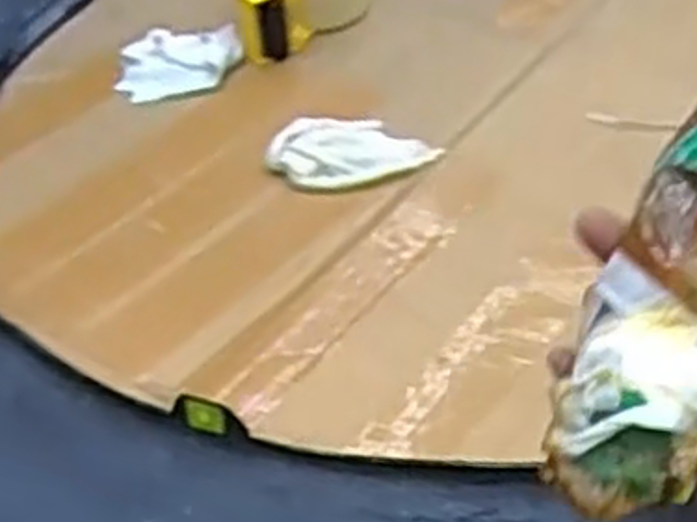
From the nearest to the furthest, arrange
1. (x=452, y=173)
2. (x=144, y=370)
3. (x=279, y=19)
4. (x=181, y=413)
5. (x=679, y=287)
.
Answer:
(x=679, y=287) < (x=181, y=413) < (x=144, y=370) < (x=452, y=173) < (x=279, y=19)

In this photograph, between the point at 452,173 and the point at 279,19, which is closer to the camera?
the point at 452,173

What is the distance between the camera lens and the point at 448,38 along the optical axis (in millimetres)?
1037

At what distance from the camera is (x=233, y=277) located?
0.83 m

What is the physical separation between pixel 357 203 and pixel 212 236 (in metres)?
0.10

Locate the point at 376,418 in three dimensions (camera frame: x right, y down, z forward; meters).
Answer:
(0.016, 0.093, 0.722)

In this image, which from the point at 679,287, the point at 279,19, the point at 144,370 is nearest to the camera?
the point at 679,287

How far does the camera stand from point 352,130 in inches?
35.96

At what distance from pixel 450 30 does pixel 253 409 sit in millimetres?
442

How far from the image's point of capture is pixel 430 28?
104.8 centimetres

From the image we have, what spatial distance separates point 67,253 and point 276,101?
0.23 metres

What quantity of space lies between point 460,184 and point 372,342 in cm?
15.5

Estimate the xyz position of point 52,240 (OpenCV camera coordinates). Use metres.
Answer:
(-0.199, -0.013, 0.843)

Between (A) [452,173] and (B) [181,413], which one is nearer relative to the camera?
(B) [181,413]

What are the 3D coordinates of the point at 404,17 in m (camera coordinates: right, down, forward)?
(0.047, -0.204, 1.063)

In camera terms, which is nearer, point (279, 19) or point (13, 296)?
point (13, 296)

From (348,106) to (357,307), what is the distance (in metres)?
0.22

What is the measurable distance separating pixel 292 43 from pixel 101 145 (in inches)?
7.34

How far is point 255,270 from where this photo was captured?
2.734 ft

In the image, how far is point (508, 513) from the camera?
1.949 ft

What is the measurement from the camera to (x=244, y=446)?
648 millimetres

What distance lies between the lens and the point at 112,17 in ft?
3.53

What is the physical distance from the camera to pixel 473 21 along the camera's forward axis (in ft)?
3.45
